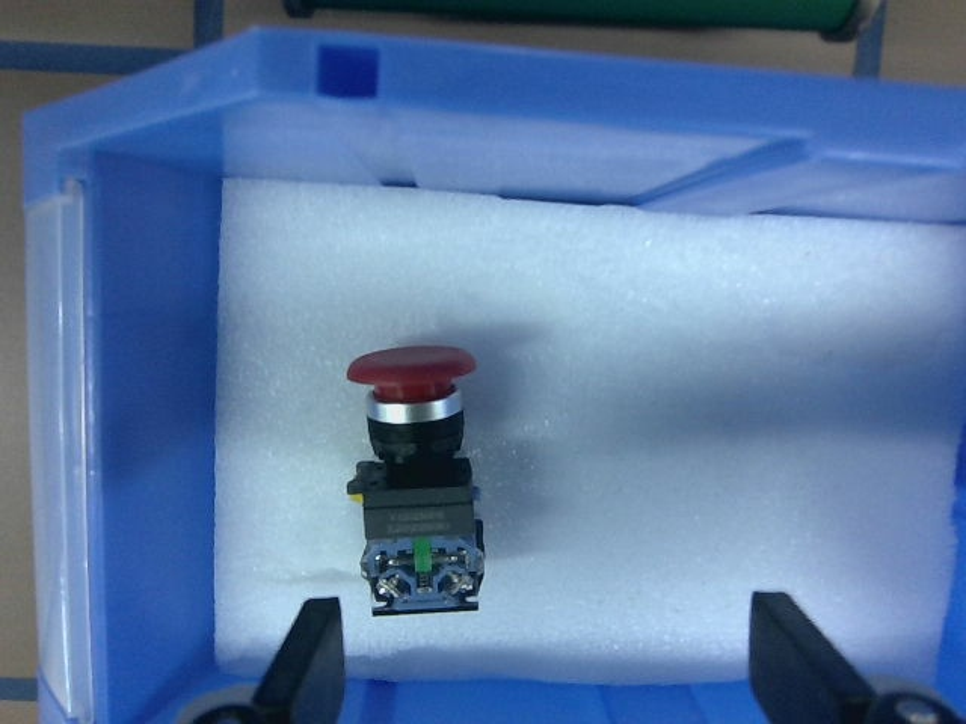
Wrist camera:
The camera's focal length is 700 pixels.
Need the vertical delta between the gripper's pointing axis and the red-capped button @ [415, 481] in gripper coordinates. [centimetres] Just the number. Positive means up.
+1.7

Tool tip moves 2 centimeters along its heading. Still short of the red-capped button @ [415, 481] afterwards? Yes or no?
Yes.

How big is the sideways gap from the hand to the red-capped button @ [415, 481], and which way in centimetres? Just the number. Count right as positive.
-3.4

